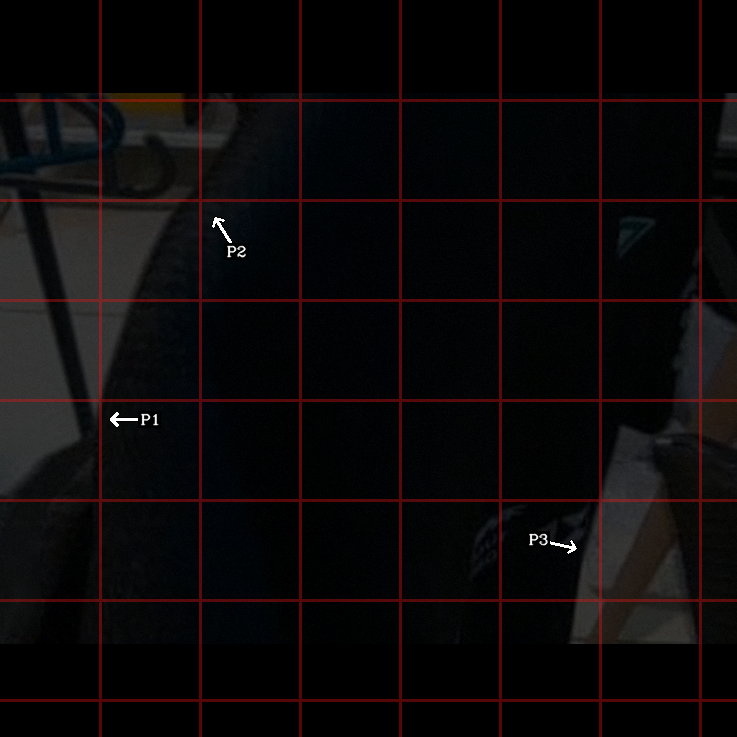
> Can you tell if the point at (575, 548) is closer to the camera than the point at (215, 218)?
No
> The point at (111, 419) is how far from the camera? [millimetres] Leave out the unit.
68
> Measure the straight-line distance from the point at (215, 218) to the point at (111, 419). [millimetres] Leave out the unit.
17
